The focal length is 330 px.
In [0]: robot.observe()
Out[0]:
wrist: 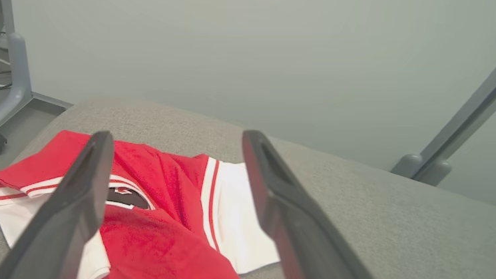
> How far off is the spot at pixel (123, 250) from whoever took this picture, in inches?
9.2 inches
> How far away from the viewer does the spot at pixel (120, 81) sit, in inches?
28.1 inches
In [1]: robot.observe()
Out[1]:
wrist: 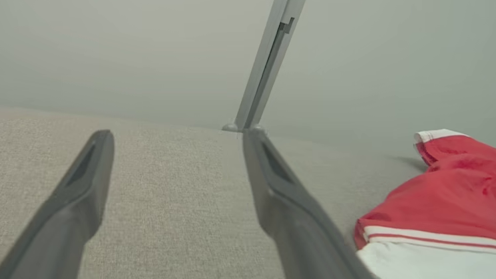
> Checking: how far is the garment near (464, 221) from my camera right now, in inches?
12.2 inches
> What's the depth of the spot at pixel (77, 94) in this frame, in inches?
24.4 inches
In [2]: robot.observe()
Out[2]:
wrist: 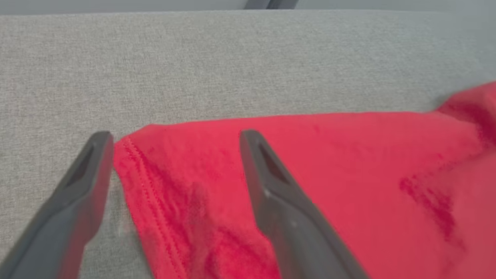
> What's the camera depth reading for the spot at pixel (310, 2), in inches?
27.6 inches
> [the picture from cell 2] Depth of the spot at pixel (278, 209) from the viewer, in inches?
3.2 inches
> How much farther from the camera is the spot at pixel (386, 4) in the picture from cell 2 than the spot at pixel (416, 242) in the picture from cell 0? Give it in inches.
15.0 inches
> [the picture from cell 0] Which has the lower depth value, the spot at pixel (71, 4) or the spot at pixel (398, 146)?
The spot at pixel (71, 4)
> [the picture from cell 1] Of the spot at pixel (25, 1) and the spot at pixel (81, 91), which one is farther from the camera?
The spot at pixel (81, 91)
